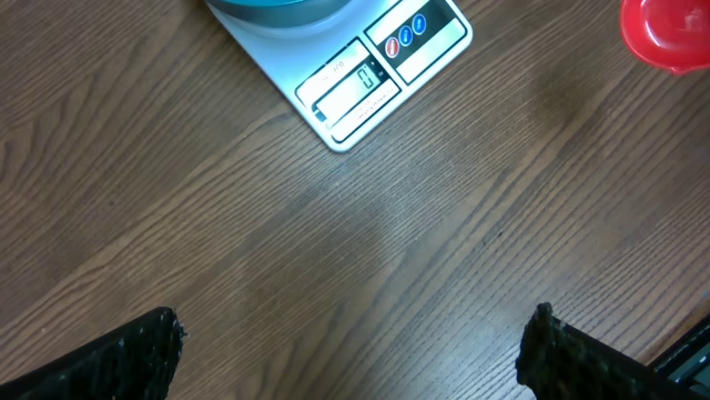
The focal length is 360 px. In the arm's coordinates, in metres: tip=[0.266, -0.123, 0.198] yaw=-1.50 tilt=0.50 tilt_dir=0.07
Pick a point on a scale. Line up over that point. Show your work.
Scale: at (348, 65)
Going straight down, the gripper lands at: (354, 252)
Gap right in the image ≈ -0.006 m
Gap up in the image ≈ 0.150 m
Image right, in the arm's axes = (cos(yaw), sin(yaw)) = (cos(-1.50), sin(-1.50)) = (0.071, -0.997)
Image up, in the arm's axes = (-sin(yaw), cos(yaw)) = (0.997, 0.071)
Move = gap right * image right + gap up * image up = -0.006 * (0.071, -0.997) + 0.150 * (0.997, 0.071) = (0.149, 0.017) m
Target = tip + move = (0.266, -0.123) + (0.149, 0.017) = (0.415, -0.106) m
Distance to move = sqrt(0.149^2 + 0.017^2) = 0.150 m
Lined up before the move (within 0.02 m)? 0.150 >= 0.02, so no
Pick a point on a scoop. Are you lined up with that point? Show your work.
Scoop: at (663, 23)
Going straight down, the gripper lands at: (354, 252)
Gap right in the image ≈ 0.158 m
Gap up in the image ≈ 0.131 m
Image right, in the arm's axes = (cos(yaw), sin(yaw)) = (cos(-1.50), sin(-1.50)) = (0.071, -0.997)
Image up, in the arm's axes = (-sin(yaw), cos(yaw)) = (0.997, 0.071)
Move = gap right * image right + gap up * image up = 0.158 * (0.071, -0.997) + 0.131 * (0.997, 0.071) = (0.142, -0.148) m
Target = tip + move = (0.266, -0.123) + (0.142, -0.148) = (0.408, -0.271) m
Distance to move = sqrt(0.142^2 + (-0.148)^2) = 0.205 m
Lined up (within 0.02 m)? 0.205 >= 0.02, so no
